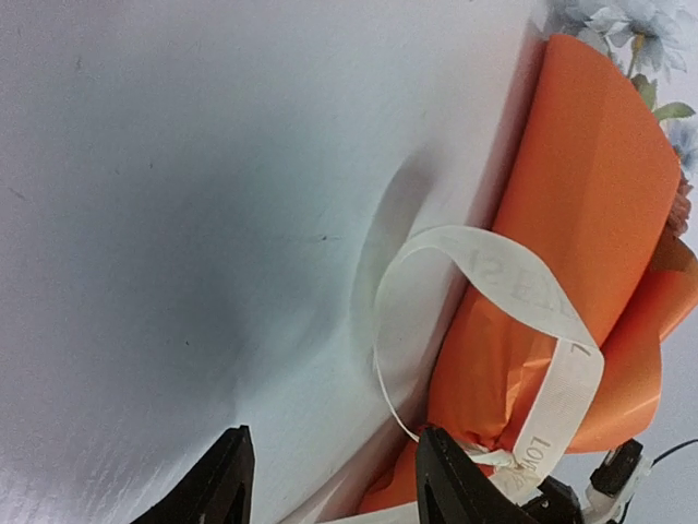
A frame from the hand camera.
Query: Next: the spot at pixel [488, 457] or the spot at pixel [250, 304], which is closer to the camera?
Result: The spot at pixel [250, 304].
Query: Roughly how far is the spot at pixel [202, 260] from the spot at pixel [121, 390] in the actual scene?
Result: About 0.037m.
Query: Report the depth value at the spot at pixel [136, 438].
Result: About 0.078m.
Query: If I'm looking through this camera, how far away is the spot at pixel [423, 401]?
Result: About 0.192m.
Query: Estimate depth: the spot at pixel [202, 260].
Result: About 0.079m.
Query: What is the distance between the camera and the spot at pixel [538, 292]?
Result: About 0.100m.
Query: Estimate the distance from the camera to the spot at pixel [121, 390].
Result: About 0.072m.
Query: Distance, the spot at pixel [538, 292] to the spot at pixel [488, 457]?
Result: About 0.098m.
